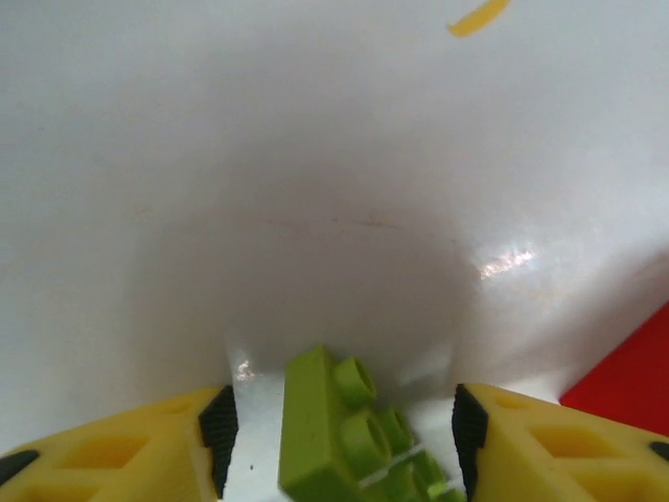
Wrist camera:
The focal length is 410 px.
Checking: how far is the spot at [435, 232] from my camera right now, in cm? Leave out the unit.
8.4
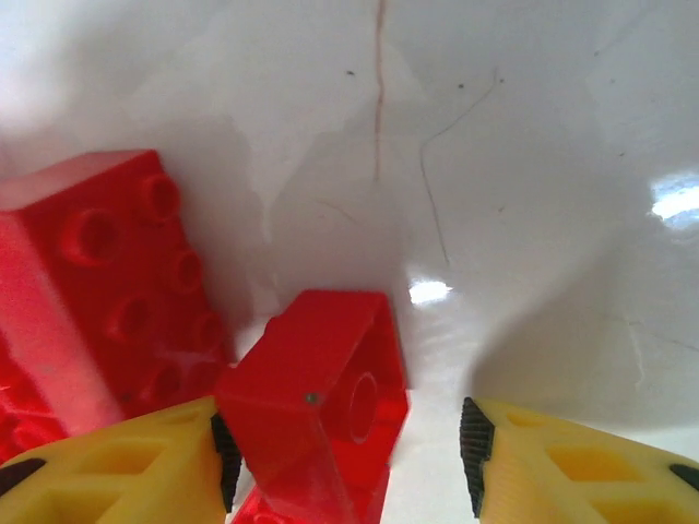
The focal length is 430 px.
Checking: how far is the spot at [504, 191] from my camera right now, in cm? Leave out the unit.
7.0
